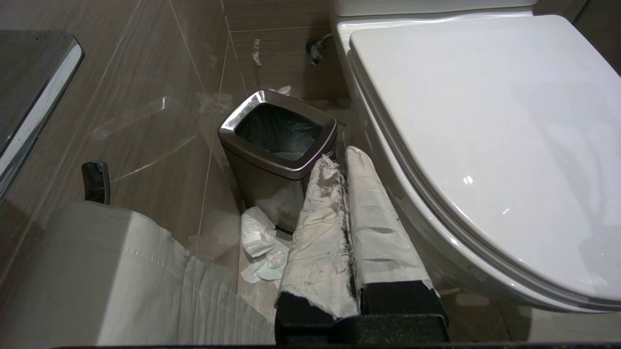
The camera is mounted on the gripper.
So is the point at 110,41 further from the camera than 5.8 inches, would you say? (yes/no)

Yes

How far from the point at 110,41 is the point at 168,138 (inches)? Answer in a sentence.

The point at 168,138 and the point at 110,41 are 5.9 inches apart.

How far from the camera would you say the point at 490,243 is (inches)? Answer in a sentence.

The point at 490,243 lies at roughly 13.5 inches from the camera.

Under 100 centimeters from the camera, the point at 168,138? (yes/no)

Yes

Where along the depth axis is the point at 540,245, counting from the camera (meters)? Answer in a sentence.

The point at 540,245 has a depth from the camera of 0.338 meters.

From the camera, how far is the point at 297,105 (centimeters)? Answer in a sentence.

The range from the camera to the point at 297,105 is 69.4 centimeters.

